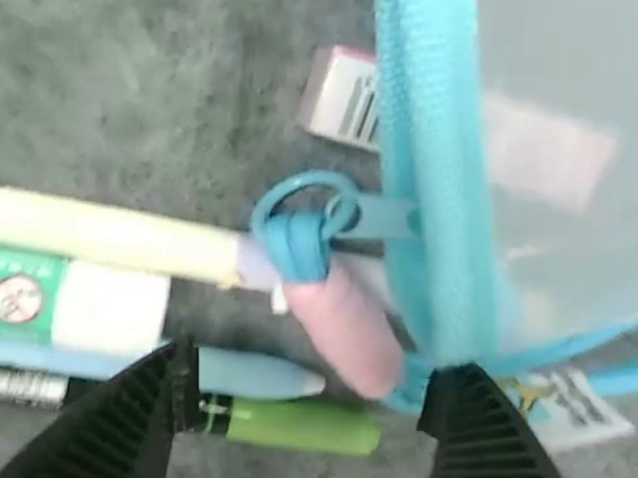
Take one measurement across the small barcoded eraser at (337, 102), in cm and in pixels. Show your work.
Real size ~ 1.8 cm
Edge pixels: (337, 46), (337, 141)
Apparent size = 141 - 46 = 95 px
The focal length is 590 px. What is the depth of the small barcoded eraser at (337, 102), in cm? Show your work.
Distance = focal length * real size / apparent size = 590 * 1.8 / 95 = 11.2 cm
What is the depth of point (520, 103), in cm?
12.6
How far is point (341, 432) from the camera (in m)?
0.158
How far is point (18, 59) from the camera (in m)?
0.117
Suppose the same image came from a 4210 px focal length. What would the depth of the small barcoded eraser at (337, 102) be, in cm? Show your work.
Distance = focal length * real size / apparent size = 4210 * 1.8 / 95 = 79.8 cm
